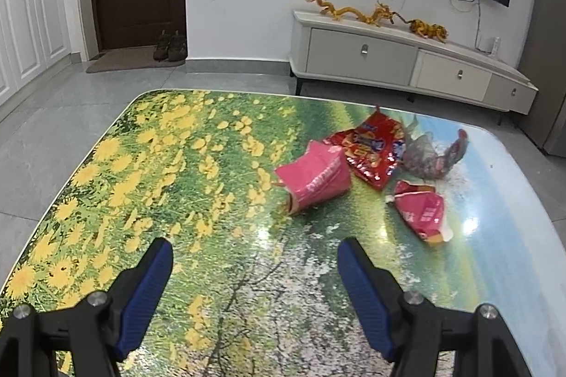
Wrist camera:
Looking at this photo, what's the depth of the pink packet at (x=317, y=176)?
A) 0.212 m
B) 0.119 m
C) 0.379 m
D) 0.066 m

A)

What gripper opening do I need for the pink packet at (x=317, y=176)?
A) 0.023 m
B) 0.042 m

B)

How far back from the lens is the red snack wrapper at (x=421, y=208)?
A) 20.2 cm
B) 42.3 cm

A)

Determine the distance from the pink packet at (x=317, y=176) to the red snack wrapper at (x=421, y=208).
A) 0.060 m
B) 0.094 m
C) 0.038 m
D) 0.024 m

B)

